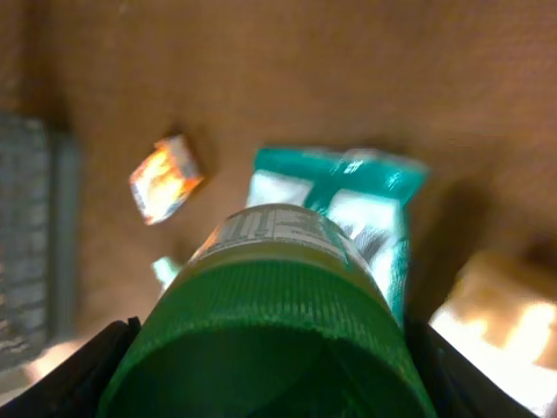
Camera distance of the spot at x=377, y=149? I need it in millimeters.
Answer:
225 mm.
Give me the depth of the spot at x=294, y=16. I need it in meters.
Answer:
0.261 m.
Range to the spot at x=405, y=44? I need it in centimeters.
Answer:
21.2 cm.
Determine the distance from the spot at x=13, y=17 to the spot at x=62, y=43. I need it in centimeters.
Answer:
23.8 cm.
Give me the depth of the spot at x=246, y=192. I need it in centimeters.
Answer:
29.8 cm.
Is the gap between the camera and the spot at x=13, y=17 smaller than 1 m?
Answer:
Yes.
